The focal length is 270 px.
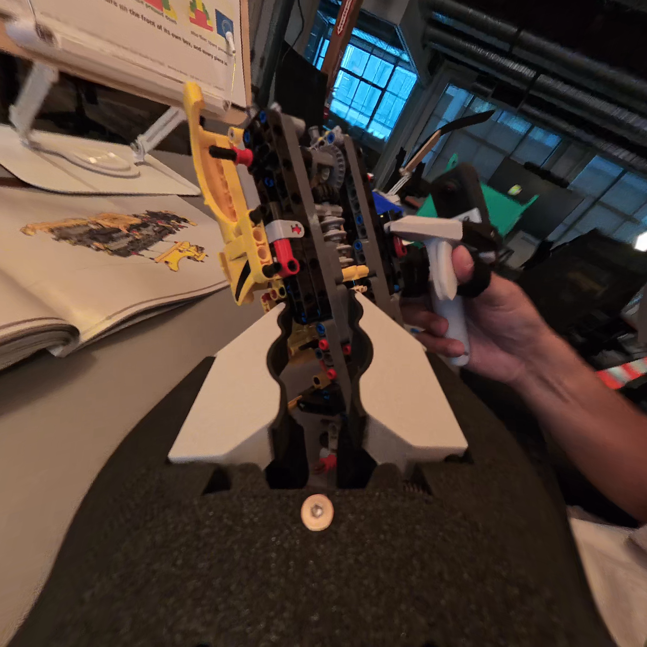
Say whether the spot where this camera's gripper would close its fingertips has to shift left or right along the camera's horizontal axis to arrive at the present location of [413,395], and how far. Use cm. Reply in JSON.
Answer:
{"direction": "right", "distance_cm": 2.6}

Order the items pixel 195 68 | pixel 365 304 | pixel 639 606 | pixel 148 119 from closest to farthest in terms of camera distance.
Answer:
pixel 365 304
pixel 639 606
pixel 195 68
pixel 148 119

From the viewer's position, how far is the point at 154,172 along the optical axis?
1.433 ft

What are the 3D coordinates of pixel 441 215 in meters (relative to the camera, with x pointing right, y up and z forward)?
(0.130, 0.119, 0.298)

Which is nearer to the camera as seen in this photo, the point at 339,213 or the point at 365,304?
the point at 365,304

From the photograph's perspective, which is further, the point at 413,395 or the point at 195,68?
the point at 195,68

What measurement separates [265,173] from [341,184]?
0.049 metres

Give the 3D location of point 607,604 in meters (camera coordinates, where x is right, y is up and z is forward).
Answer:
(0.215, -0.213, 0.205)

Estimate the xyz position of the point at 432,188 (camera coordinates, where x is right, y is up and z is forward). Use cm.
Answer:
(11.9, 14.7, 29.6)

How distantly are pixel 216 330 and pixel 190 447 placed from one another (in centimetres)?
19.1

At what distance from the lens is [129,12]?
26.9 centimetres

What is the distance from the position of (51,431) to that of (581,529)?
40.5 cm

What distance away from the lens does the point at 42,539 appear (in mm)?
113

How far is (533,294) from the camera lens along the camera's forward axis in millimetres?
1150

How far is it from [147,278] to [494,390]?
1.306ft

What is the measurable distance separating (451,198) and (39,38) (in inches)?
14.86

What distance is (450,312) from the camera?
257mm

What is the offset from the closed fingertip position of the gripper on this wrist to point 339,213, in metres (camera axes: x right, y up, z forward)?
(0.010, 0.050, 0.007)

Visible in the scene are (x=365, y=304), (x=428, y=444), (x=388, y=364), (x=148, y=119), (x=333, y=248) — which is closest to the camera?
(x=428, y=444)

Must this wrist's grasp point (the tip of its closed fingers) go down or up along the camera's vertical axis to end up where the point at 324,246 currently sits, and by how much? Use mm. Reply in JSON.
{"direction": "up", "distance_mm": 24}

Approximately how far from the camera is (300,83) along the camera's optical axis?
1.220m

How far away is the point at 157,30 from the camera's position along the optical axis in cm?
29.3

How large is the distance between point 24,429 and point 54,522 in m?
0.051

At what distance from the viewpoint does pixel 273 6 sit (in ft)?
12.460

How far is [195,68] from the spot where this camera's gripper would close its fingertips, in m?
0.389

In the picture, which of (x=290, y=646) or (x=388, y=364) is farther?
(x=388, y=364)

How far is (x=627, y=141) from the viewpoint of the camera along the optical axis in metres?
4.447
